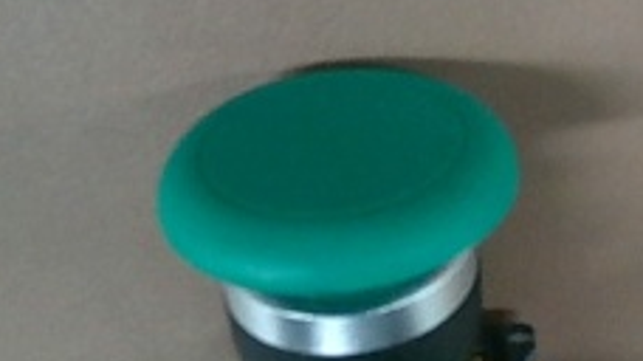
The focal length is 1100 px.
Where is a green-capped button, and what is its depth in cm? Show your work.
Pixel: (331, 184)
Opposite edges: (162, 187), (517, 187)
Apparent span = 517 - 162 = 355 px
Physical span: about 3.7 cm
Depth = focal length * physical span / apparent span = 1100 * 3.7 / 355 = 11.5 cm
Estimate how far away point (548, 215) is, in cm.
14.0
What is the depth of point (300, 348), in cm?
11.1
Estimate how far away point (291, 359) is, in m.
0.113
